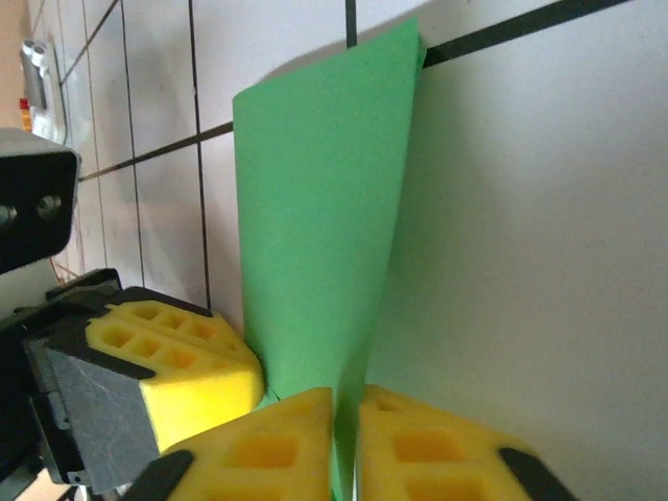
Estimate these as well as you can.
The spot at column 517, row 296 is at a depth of 0.081 metres.
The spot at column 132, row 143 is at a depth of 0.260 metres.
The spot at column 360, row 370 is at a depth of 0.105 metres.
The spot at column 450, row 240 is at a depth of 0.092 metres.
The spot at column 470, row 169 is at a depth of 0.086 metres.
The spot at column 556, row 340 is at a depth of 0.076 metres.
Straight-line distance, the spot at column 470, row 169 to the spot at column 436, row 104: 0.017 metres.
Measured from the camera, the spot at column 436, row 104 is 0.091 metres away.
